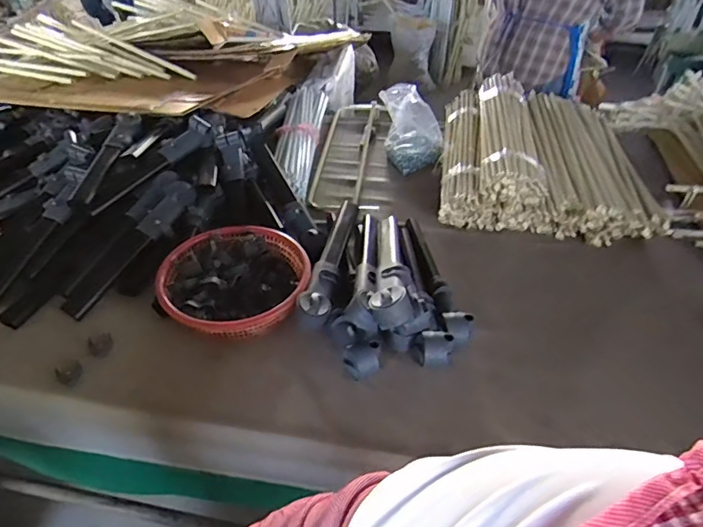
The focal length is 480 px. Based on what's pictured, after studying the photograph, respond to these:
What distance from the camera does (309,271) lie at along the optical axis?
992 mm

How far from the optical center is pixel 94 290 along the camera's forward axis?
101.6cm

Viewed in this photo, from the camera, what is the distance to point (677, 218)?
50.83 inches

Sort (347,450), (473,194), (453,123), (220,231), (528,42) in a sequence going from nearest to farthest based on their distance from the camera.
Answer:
(347,450), (220,231), (473,194), (453,123), (528,42)

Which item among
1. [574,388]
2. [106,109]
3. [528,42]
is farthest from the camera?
[528,42]

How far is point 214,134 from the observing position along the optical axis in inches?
50.41

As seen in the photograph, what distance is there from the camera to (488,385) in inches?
35.43

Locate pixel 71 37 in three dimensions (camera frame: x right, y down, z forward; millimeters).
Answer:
(-1133, -913, 1871)

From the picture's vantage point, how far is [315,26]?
2.56 metres

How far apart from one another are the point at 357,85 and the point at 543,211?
1.50 m

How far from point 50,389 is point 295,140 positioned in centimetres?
94.1

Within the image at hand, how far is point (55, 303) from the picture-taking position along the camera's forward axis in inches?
38.97

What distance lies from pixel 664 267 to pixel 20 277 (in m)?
1.47

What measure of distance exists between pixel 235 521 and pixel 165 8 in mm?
2322

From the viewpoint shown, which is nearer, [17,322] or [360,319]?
[360,319]

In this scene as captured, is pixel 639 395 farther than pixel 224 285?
No

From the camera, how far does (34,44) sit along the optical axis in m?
1.86

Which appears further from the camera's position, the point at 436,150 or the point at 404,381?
the point at 436,150

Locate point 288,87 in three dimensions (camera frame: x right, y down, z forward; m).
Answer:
(-0.265, -0.733, 1.975)

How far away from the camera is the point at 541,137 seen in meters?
1.43

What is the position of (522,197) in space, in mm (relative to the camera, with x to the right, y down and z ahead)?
(418, -164, 1195)

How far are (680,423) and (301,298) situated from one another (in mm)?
665

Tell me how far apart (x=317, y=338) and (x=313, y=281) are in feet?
0.42
